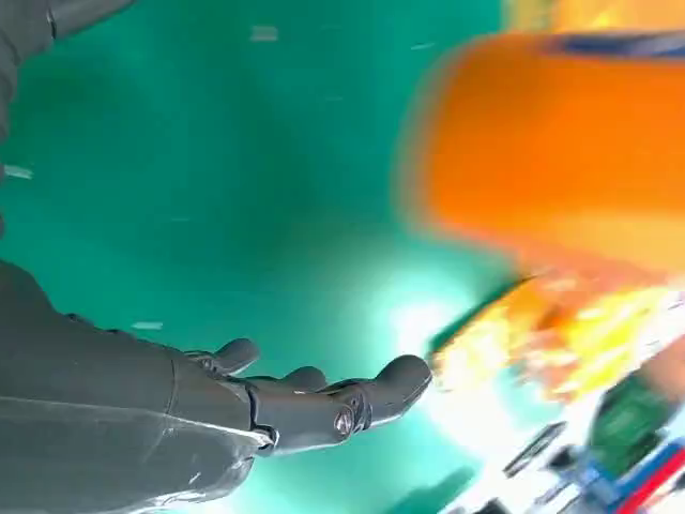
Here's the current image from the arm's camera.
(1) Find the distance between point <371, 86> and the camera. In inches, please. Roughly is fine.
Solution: about 9 in
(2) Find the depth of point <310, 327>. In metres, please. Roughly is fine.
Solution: about 0.31 m
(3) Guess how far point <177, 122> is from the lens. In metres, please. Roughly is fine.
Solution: about 0.18 m
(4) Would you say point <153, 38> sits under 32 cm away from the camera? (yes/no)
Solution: yes
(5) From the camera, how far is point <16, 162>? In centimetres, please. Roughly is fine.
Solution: about 16 cm
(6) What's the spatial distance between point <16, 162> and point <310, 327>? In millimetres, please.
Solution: about 193 mm
